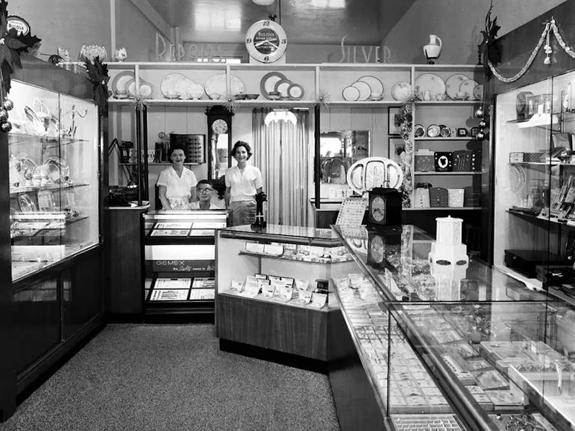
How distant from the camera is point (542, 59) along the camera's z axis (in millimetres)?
4458

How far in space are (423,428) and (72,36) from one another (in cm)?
600

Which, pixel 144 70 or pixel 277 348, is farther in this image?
pixel 144 70

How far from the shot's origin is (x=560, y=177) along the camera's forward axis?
14.1 feet

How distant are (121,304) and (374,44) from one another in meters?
8.99

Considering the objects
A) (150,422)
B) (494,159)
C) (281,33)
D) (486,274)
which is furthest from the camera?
(281,33)

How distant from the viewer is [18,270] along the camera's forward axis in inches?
150

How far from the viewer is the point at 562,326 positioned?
1.73 m

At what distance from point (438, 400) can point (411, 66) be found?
16.6 feet

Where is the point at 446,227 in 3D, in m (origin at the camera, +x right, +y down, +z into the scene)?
(0.65, 0.05, 2.36)

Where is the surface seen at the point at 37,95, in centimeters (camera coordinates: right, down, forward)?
(-180, -86, 415)

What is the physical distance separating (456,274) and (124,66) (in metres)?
4.85

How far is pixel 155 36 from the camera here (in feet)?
32.4

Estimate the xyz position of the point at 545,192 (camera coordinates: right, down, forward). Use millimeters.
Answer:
(2046, -180, 4587)

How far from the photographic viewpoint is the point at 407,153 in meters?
6.43

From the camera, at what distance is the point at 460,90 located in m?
6.17

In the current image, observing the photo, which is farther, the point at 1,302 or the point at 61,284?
the point at 61,284

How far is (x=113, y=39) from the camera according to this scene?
7.54 meters

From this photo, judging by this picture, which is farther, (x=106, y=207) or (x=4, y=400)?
(x=106, y=207)

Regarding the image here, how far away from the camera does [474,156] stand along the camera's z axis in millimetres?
6462

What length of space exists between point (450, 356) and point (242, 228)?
3260 millimetres

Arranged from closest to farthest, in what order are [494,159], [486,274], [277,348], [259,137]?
[486,274] < [277,348] < [494,159] < [259,137]

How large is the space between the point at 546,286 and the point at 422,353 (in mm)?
3224
